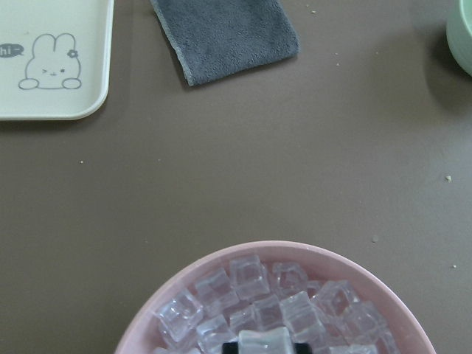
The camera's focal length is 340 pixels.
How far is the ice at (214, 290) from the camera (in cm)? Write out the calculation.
Actual size ≈ 2.6 cm
Edges: (207, 277), (224, 308)
Size in the image = √((224 − 207)² + (308 − 277)²) = 35 px
Distance from the camera = focal length × actual size / size in the image = 340 × 2.6 / 35 = 25.3 cm
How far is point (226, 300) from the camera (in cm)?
23.8
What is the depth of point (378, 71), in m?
0.360
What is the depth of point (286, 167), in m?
0.328
